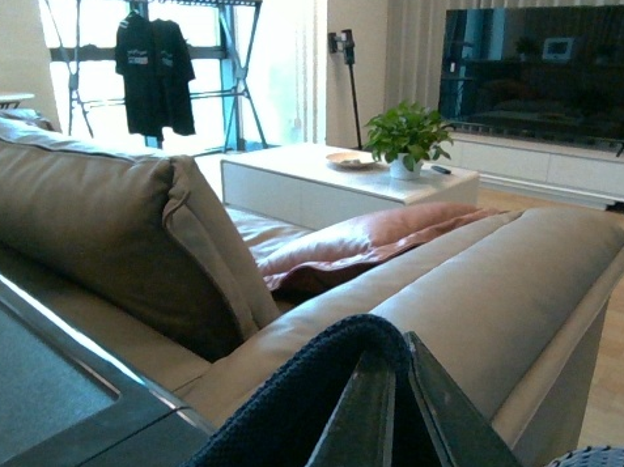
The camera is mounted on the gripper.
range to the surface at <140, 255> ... 595 mm
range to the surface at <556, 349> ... 671 mm
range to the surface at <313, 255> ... 1066 mm
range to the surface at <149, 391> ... 251 mm
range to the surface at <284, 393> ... 94 mm
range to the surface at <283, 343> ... 554 mm
